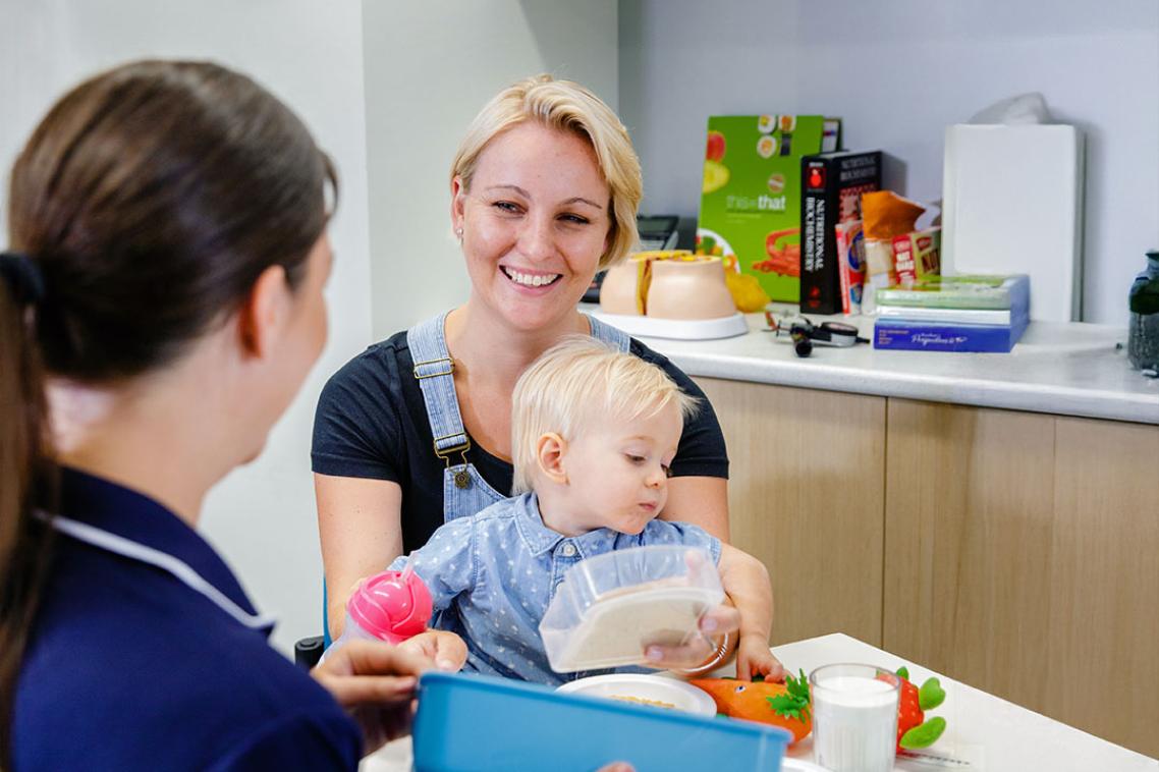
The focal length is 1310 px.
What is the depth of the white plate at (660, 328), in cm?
257.4
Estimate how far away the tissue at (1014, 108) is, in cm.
258.2
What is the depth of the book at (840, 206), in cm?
271.3
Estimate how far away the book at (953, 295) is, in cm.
241.4
